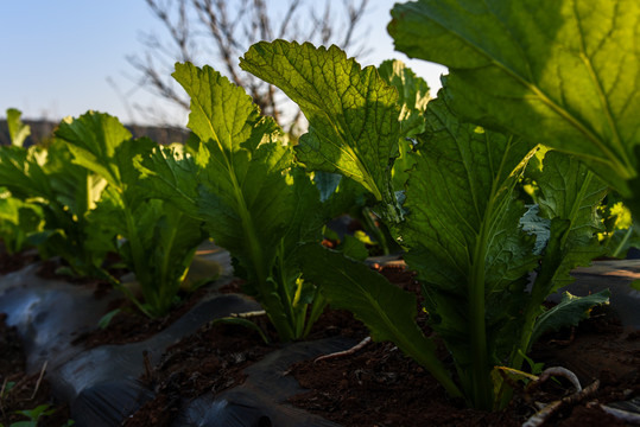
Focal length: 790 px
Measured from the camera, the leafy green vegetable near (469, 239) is 74.5 cm away.
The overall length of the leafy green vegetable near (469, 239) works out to 29.0 cm.
